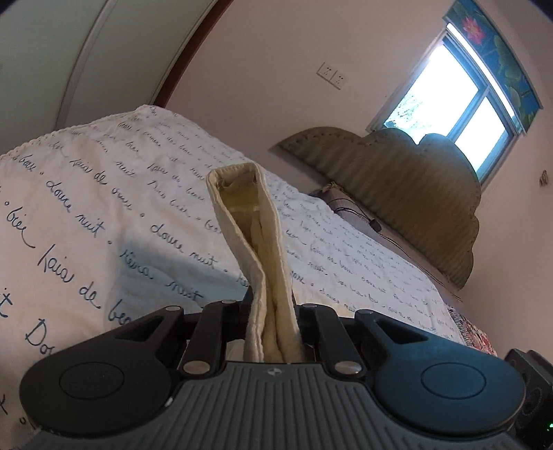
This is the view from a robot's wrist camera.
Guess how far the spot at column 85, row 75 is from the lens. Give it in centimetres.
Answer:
58.1
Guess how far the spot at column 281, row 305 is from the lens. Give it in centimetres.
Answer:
11.0
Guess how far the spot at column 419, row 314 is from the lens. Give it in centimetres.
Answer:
63.5
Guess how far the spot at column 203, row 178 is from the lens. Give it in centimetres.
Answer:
47.3
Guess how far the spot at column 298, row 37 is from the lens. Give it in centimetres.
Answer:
117.4
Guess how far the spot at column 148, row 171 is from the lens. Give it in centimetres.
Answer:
36.5
